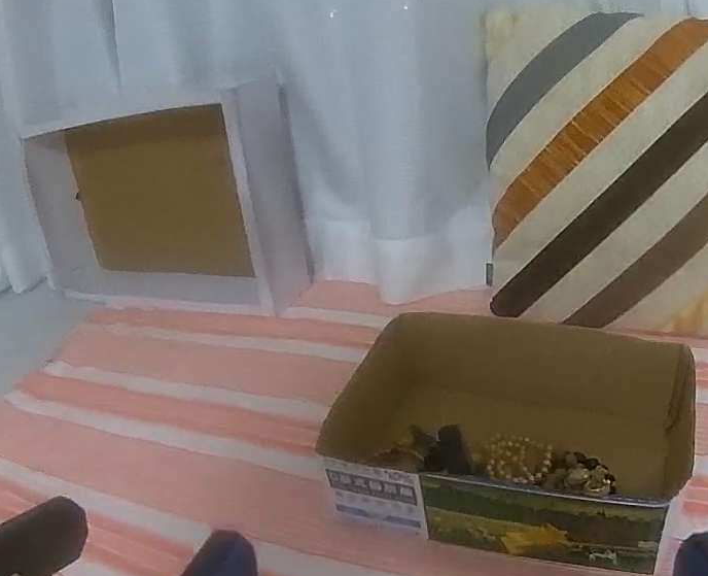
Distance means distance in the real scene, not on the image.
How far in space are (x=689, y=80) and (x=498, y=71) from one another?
0.22 meters

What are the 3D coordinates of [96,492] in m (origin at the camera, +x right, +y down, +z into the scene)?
(-0.274, 0.199, 0.593)

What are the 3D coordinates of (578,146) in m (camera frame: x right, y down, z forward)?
(0.244, -0.162, 0.661)

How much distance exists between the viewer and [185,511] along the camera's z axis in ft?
1.81

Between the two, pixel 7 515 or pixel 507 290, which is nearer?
pixel 7 515

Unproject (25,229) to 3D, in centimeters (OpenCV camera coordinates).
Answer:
(-63.4, -12.6, 109.4)

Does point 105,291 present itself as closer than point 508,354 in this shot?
No

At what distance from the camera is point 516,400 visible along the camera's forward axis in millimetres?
614

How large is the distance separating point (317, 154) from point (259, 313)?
233mm

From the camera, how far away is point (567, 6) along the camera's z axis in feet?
2.19

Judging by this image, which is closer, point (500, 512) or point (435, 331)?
point (500, 512)

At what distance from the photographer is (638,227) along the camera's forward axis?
648 millimetres

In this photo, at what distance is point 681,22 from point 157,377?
75.9cm

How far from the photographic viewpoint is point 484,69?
0.73 m

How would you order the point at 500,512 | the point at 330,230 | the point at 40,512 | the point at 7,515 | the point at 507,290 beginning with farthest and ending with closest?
the point at 330,230
the point at 507,290
the point at 7,515
the point at 500,512
the point at 40,512

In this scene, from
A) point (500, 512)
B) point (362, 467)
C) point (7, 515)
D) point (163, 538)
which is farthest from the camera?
point (7, 515)

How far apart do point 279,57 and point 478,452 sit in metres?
0.57

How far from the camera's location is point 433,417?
615mm

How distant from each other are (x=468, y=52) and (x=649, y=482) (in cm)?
52.8

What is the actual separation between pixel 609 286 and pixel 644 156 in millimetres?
158

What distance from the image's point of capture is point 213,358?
795mm

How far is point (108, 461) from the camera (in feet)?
2.08

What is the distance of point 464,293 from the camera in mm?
840
